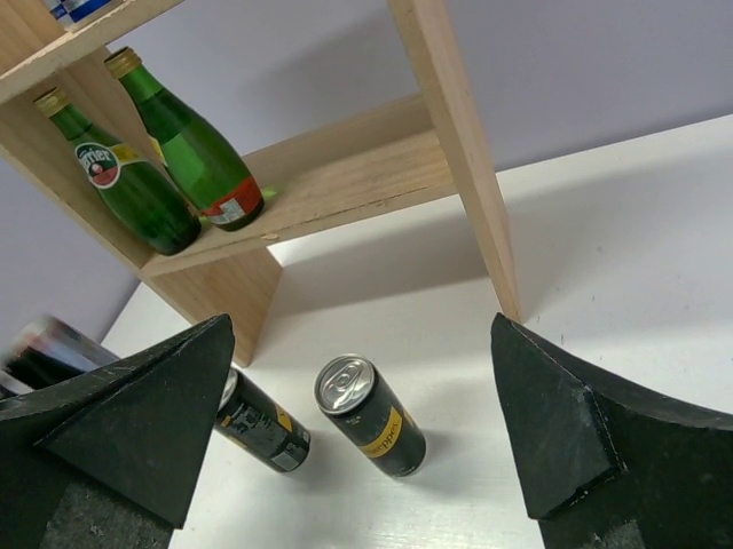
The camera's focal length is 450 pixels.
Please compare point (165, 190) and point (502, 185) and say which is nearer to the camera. point (165, 190)
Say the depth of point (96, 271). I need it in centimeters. 90.5
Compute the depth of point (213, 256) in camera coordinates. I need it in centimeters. 48.0
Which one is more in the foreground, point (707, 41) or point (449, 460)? point (449, 460)
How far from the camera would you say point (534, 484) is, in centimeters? 10.8
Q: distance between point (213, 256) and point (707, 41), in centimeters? 63.8
